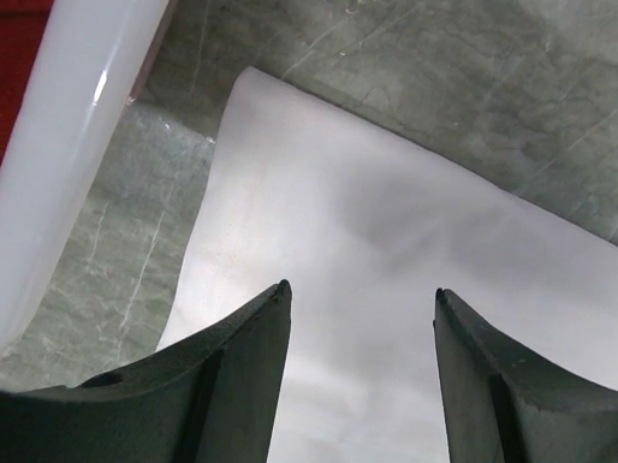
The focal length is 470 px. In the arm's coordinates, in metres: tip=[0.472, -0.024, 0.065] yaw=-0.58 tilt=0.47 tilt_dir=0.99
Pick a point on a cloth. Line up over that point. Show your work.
Cloth: at (325, 202)
Going straight down, the gripper lands at: (367, 234)
Offset right in the picture ≈ -0.017 m
Offset up in the picture ≈ 0.014 m
Picture right, in the arm's axes = (cos(yaw), sin(yaw)) = (cos(-0.58), sin(-0.58)) = (0.836, -0.548)
Picture up, in the arm's axes = (-sin(yaw), cos(yaw)) = (0.548, 0.836)
Move = offset right × picture right + offset up × picture up = -0.017 × (0.836, -0.548) + 0.014 × (0.548, 0.836) = (-0.007, 0.021) m
Target = tip + move = (0.472, -0.024) + (-0.007, 0.021) = (0.465, -0.003) m
Distance to move = √((-0.007)² + 0.021²) = 0.022 m
Lined up to begin with (within 0.02 m)? 0.022 ≥ 0.02, so no
